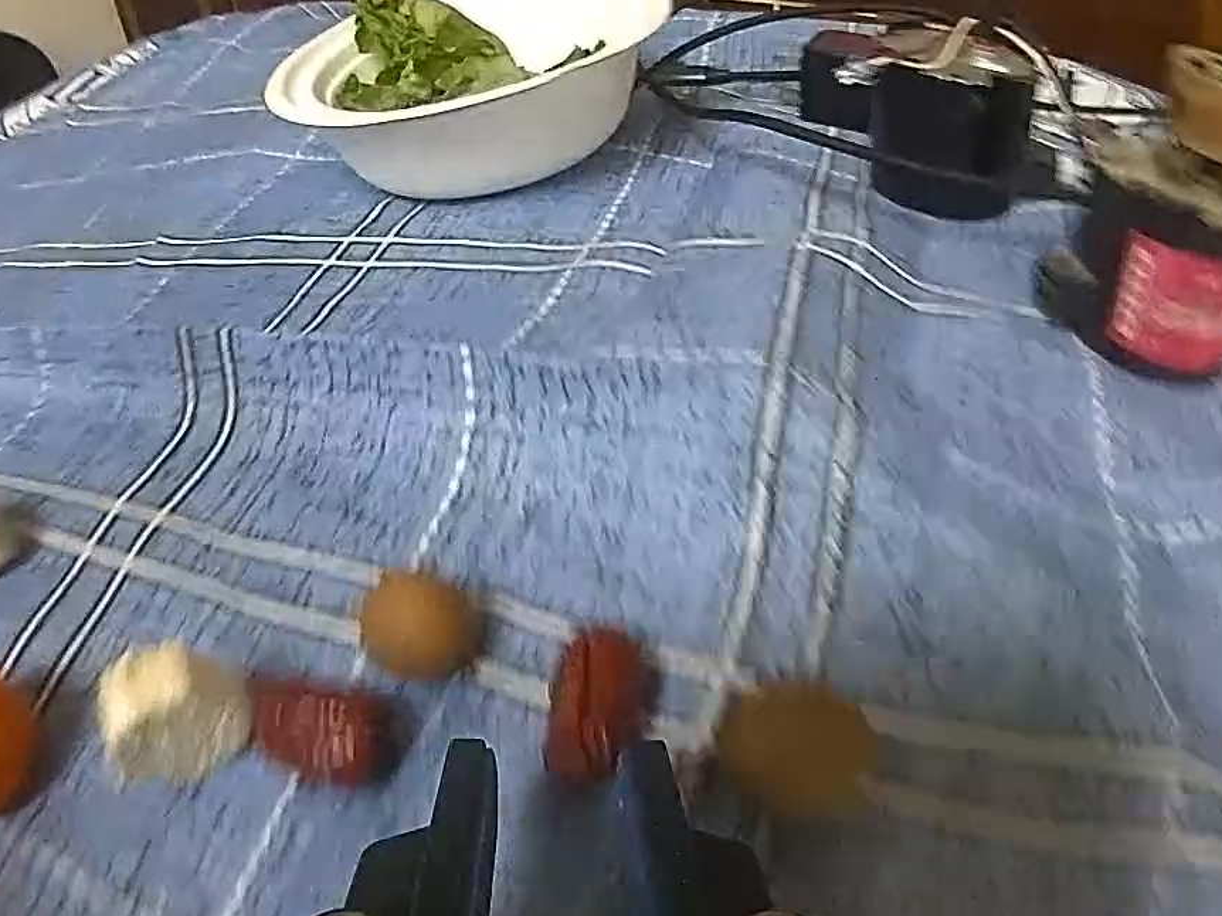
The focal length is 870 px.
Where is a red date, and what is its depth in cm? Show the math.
Position in the image: (335, 735)
Edge pixels: (312, 781), (326, 687)
Apparent size = √((326 - 312)² + (781 - 687)²) = 95 px
Real size ≈ 1.7 cm
Depth = focal length · real size / apparent size = 870 · 1.7 / 95 = 15.6 cm
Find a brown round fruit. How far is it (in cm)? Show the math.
Position in the image: (421, 626)
Edge pixels: (359, 625), (481, 625)
Apparent size = 481 - 359 = 122 px
Real size ≈ 2.3 cm
Depth = focal length · real size / apparent size = 870 · 2.3 / 122 = 16.4 cm
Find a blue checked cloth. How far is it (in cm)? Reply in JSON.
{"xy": [1217, 689], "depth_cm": 13.2}
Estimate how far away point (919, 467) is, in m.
0.163
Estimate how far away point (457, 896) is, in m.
0.084
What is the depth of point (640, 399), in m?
0.182
